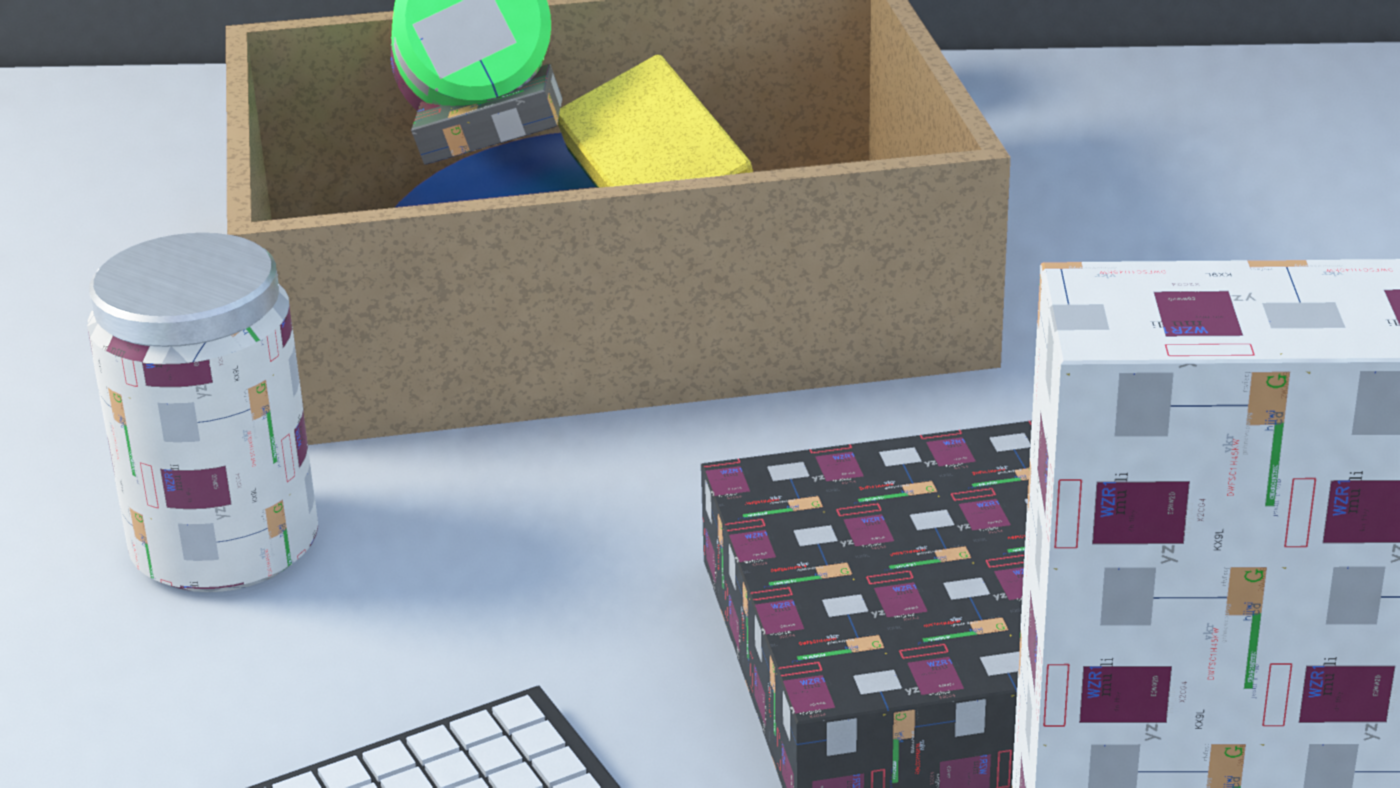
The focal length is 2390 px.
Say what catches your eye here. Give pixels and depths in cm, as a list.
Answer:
- sponge (647, 131): 125.0 cm

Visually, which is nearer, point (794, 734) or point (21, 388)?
point (794, 734)

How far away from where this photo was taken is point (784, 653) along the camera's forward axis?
94.4 cm

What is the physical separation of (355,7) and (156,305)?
0.611m

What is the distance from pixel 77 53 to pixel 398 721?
2.512ft

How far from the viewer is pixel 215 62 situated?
160.8 cm

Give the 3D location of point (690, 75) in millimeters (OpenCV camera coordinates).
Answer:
(-6, -186, 1393)

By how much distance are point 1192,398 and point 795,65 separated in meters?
0.771

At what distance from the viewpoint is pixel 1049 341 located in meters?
0.682

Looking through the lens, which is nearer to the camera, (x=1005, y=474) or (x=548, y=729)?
(x=548, y=729)

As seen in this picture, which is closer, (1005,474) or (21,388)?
(1005,474)

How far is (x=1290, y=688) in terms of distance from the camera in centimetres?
71.0

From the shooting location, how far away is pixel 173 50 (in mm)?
1604

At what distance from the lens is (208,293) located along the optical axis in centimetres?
102.4

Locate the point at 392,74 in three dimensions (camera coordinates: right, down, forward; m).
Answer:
(-0.175, -0.182, 1.361)

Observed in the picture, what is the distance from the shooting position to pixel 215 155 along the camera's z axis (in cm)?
147.7

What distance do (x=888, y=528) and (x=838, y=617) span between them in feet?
0.219

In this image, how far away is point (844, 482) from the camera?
104.7cm
